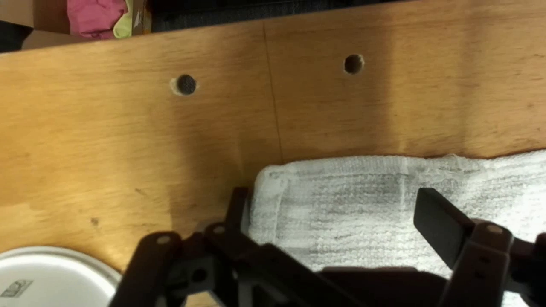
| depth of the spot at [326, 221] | 17 centimetres |
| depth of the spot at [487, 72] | 16 centimetres |
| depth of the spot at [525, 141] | 17 centimetres |
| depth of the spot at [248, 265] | 9 centimetres |
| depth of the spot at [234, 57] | 14 centimetres |
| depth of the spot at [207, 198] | 16 centimetres |
